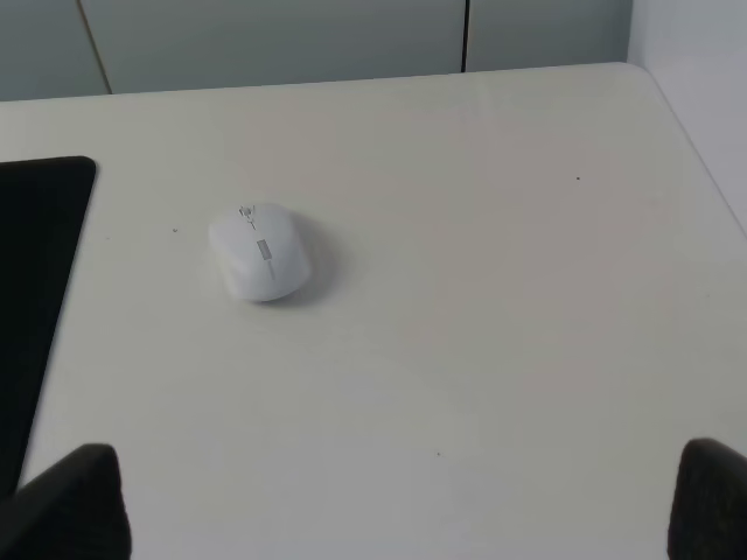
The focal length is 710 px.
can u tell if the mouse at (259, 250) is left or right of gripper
left
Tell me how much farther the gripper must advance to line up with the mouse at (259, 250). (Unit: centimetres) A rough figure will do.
approximately 34 centimetres
